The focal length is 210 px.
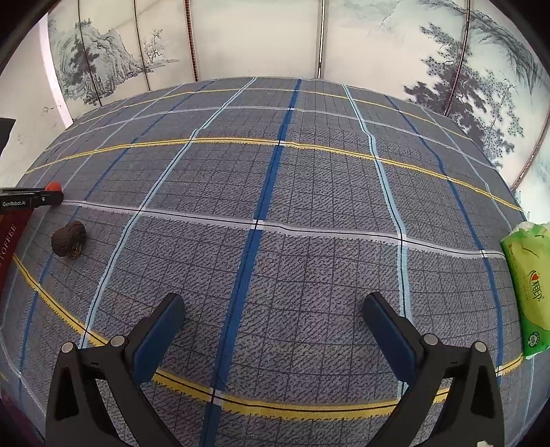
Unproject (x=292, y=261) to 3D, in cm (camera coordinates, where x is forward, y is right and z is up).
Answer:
(12.9, 1.1, -1.7)

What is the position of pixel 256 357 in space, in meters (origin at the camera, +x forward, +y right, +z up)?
(0.096, -0.009, -0.064)

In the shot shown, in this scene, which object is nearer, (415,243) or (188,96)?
(415,243)

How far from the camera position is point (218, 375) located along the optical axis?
0.089 m

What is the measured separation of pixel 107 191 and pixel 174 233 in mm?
124

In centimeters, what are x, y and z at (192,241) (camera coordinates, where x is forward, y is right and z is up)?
(13.7, -5.6, -0.6)

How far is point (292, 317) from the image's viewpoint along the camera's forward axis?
10.9 centimetres

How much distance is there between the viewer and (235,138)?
0.712ft

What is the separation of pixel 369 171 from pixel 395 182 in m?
0.028

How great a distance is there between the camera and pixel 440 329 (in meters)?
0.095

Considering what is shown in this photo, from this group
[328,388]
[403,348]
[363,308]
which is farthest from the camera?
[363,308]

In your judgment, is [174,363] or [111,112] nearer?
[174,363]

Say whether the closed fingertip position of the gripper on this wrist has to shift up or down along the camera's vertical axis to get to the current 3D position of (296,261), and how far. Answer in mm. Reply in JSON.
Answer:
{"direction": "up", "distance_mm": 19}

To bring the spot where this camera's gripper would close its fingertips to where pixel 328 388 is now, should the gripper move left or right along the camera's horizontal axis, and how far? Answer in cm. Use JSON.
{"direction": "right", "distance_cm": 2.7}

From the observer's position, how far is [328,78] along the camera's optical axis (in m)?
0.612

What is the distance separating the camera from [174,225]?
0.481 feet

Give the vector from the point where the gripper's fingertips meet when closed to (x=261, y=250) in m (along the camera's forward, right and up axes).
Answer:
(0.004, -0.009, 0.025)

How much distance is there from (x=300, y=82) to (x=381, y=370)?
50.0 cm

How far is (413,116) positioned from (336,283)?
0.405 m

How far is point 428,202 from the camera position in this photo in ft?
0.531

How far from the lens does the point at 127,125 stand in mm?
287

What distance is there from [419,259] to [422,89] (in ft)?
2.459

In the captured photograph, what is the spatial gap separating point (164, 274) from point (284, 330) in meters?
0.083

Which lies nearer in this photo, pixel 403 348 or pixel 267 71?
pixel 403 348

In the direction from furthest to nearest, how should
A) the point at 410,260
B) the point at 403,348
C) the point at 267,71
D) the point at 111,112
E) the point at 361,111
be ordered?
the point at 267,71, the point at 111,112, the point at 361,111, the point at 410,260, the point at 403,348

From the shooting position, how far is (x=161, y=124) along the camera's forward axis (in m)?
0.262

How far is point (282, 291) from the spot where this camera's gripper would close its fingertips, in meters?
0.013
